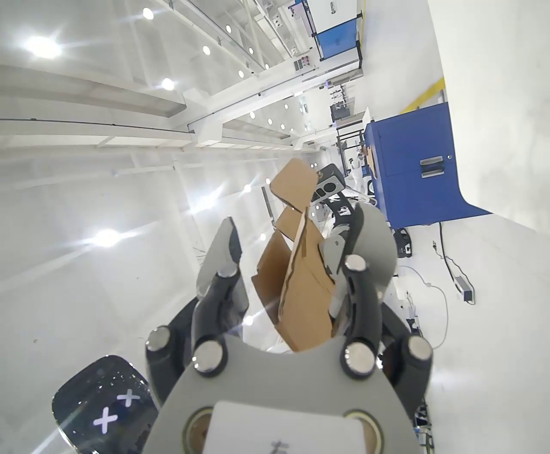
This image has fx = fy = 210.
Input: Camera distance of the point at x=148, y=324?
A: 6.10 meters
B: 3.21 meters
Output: B: 3.21 meters
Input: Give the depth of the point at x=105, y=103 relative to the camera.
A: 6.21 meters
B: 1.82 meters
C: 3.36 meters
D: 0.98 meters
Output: C: 3.36 meters
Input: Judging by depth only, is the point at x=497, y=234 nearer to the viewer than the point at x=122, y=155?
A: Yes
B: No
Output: A: Yes
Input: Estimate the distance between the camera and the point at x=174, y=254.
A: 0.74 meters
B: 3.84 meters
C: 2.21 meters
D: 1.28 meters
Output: B: 3.84 meters
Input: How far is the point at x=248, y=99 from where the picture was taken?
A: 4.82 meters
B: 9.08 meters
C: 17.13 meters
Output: A: 4.82 meters
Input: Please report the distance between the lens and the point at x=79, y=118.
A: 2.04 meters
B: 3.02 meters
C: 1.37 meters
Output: B: 3.02 meters
